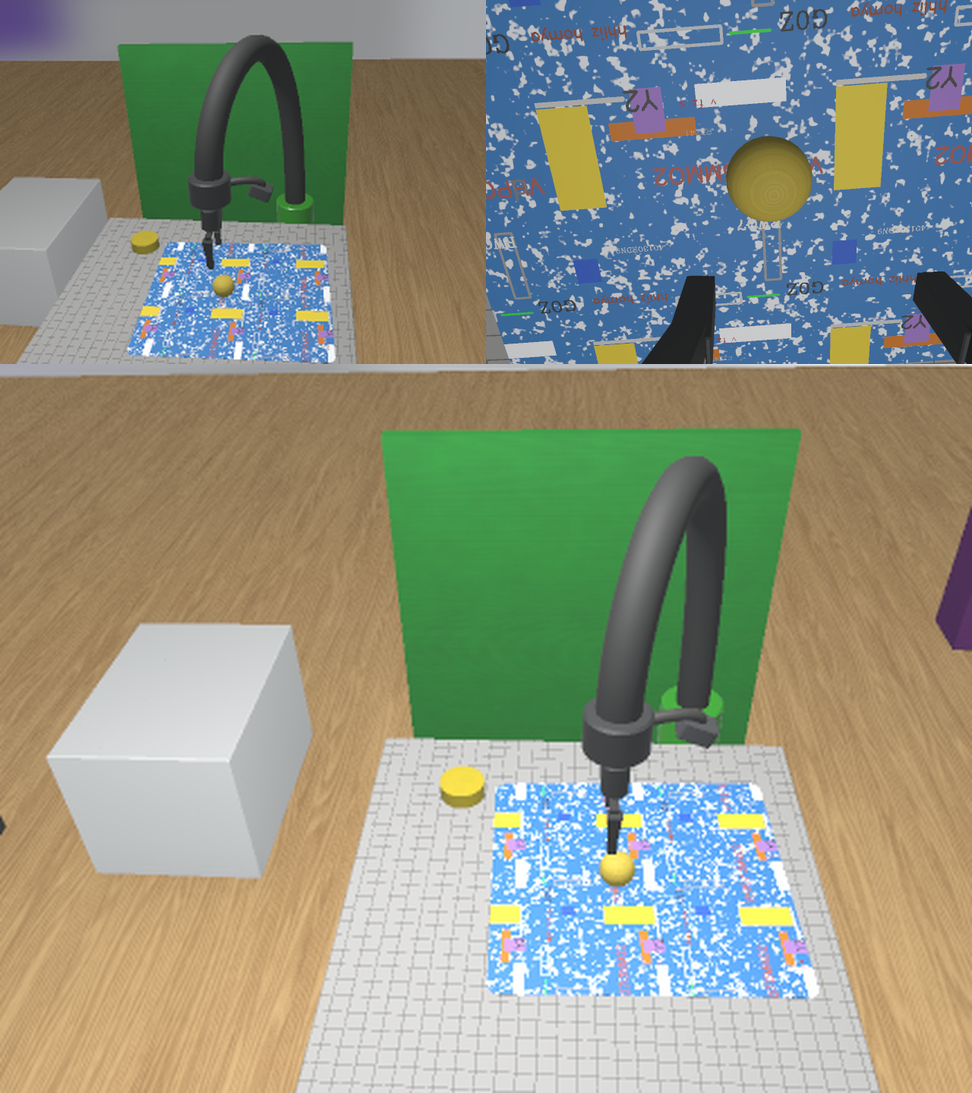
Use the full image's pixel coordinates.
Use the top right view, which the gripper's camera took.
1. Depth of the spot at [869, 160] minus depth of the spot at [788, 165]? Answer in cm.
approx. 4.0cm
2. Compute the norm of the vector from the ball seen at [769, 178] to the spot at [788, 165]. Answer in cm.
approx. 1.1cm
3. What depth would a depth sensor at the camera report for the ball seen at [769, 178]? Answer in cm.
approx. 17.5cm
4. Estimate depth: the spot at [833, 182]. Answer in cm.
approx. 22.1cm
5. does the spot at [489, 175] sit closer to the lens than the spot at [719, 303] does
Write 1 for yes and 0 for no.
1
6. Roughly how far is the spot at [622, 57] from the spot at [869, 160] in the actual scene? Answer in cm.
approx. 14.1cm
